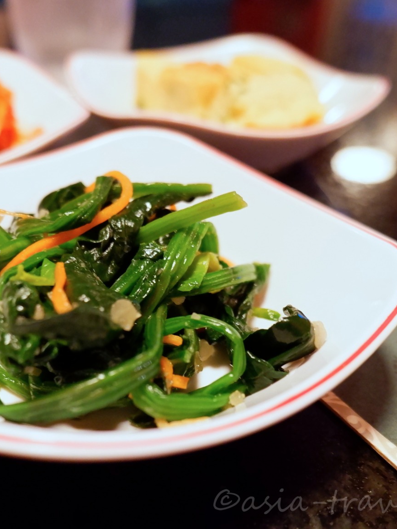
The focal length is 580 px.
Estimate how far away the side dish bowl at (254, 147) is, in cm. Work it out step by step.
Endpoints: (73, 54), (338, 138)
Real span ≈ 12.7 cm
Apparent span = sqrt((338 - 73)^2 + (138 - 54)^2) = 278 px
Depth = focal length * real span / apparent span = 580 * 12.7 / 278 = 26.5 cm
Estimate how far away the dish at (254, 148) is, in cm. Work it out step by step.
Endpoints: (77, 51), (340, 134)
Real span ≈ 12.6 cm
Apparent span = sqrt((340 - 77)^2 + (134 - 51)^2) = 276 px
Depth = focal length * real span / apparent span = 580 * 12.6 / 276 = 26.5 cm
